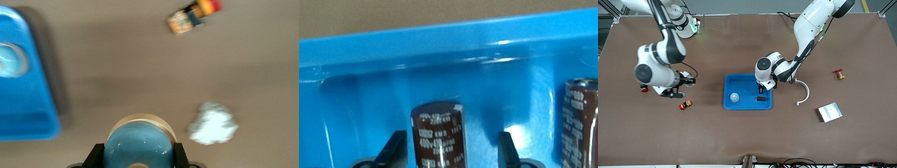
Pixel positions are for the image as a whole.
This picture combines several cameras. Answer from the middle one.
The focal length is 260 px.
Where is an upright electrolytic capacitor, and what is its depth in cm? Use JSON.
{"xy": [437, 151], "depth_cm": 12.5}
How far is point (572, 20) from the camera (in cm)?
12.4
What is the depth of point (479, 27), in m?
0.124
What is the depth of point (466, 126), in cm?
16.1
